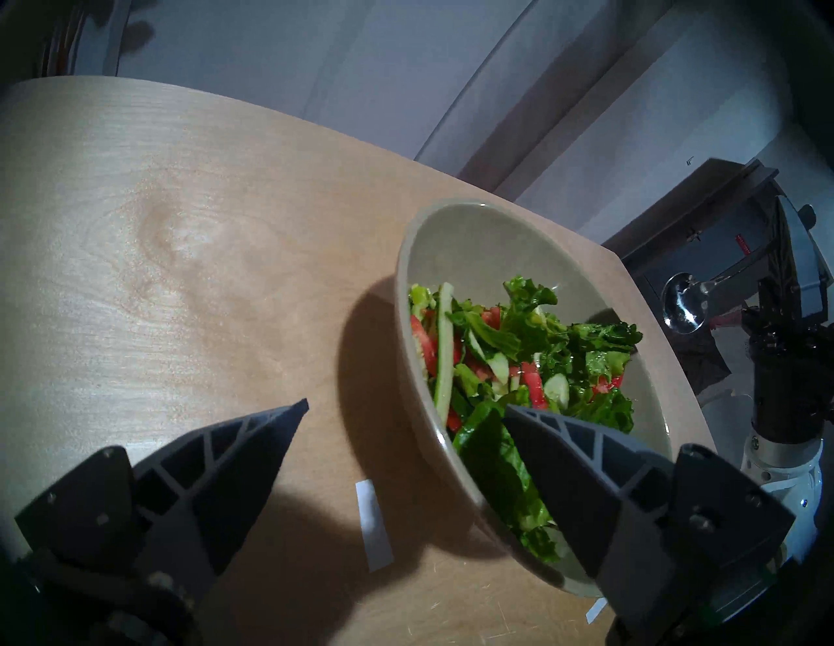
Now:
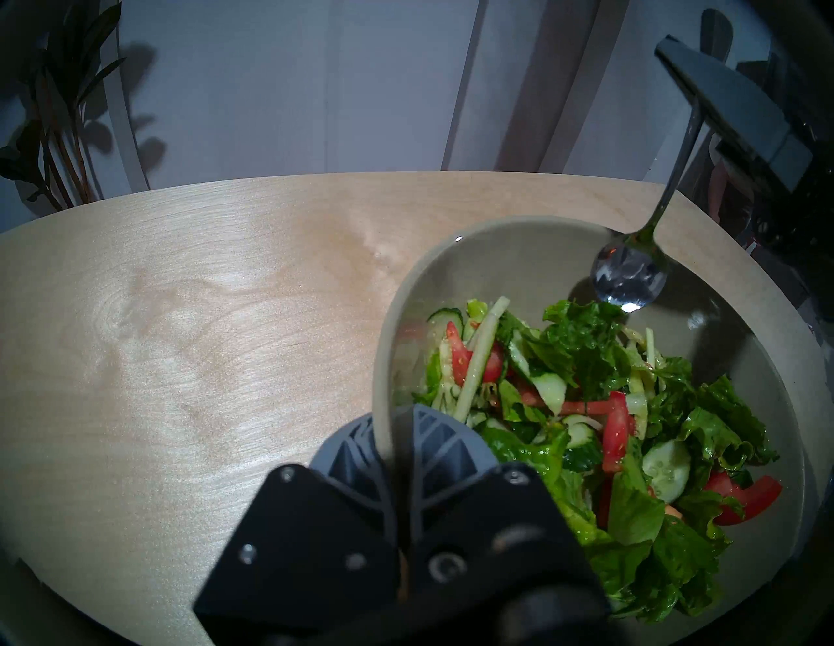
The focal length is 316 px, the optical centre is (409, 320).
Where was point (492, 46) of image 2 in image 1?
[502, 65]
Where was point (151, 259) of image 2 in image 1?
[204, 175]
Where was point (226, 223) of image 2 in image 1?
[285, 165]
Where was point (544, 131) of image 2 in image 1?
[513, 159]
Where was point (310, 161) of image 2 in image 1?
[290, 98]
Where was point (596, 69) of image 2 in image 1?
[580, 123]
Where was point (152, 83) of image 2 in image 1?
out of view
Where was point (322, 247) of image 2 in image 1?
[377, 227]
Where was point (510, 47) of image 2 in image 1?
[518, 73]
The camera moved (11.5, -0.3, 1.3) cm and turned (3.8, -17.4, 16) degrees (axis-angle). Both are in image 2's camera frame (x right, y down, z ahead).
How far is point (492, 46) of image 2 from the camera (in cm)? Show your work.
In image 1: (502, 65)
Lens distortion: too large to triangulate
Estimated depth ≈ 125.5 cm
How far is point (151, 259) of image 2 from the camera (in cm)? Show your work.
In image 1: (204, 175)
Lens distortion: too large to triangulate
Estimated depth ≈ 23.6 cm
